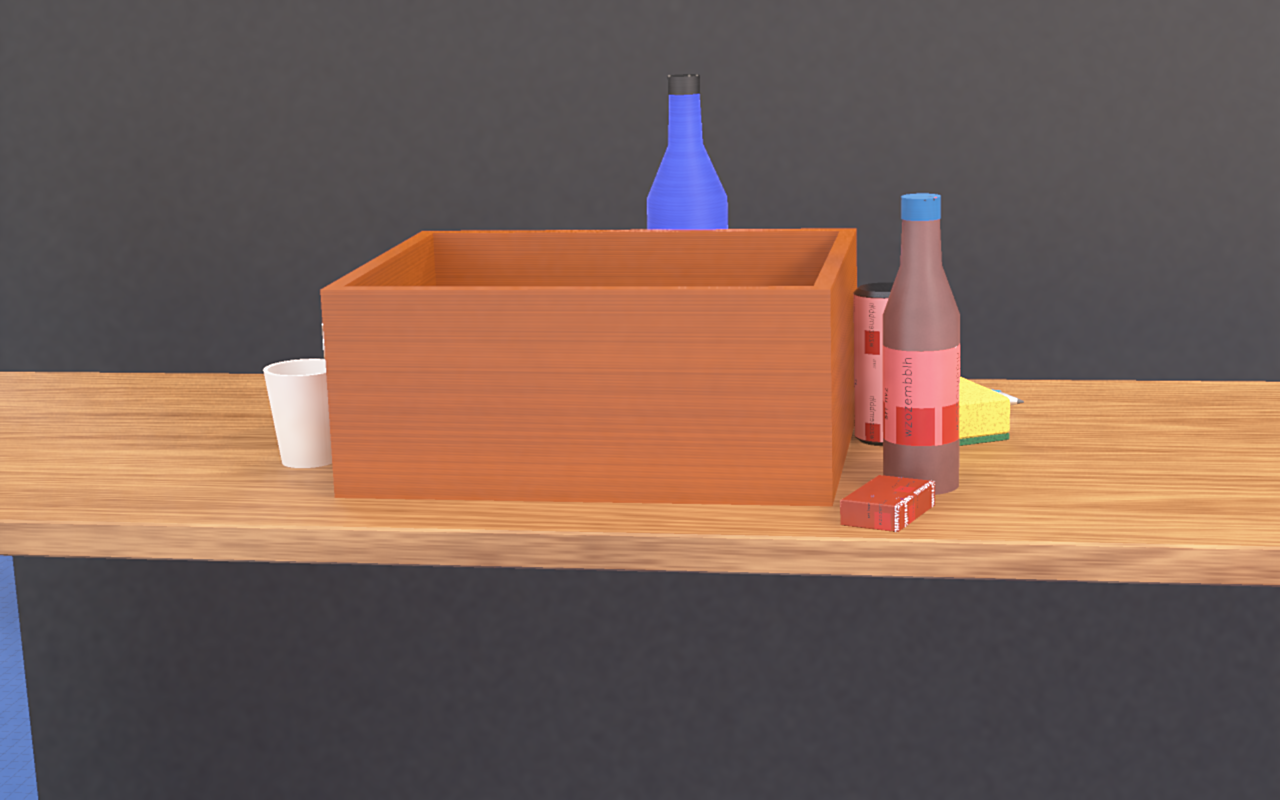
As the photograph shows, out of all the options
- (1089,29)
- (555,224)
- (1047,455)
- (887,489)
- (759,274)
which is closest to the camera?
(887,489)

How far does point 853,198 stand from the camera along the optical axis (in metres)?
2.22

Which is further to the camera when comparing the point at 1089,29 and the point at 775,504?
the point at 1089,29

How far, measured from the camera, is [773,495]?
5.236ft

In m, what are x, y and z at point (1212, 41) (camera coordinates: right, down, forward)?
(0.589, -0.369, 2.121)

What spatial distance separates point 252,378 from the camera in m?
2.10

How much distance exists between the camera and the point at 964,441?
69.01 inches

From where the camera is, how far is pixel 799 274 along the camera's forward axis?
6.045 feet

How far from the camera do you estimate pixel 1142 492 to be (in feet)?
5.25

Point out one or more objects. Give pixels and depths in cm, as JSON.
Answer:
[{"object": "cup", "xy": [300, 411], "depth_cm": 173.4}, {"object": "box", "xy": [887, 503], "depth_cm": 152.2}]

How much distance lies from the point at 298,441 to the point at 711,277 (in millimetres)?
399

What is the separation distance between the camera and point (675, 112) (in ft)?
6.29

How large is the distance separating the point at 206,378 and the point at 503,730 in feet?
1.97

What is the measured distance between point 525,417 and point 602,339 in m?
0.09

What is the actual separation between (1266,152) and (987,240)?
29.9 centimetres

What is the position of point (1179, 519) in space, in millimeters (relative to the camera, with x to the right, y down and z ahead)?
(400, 89, 1528)

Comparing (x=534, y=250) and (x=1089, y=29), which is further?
(x=1089, y=29)

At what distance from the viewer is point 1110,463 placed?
1685 mm
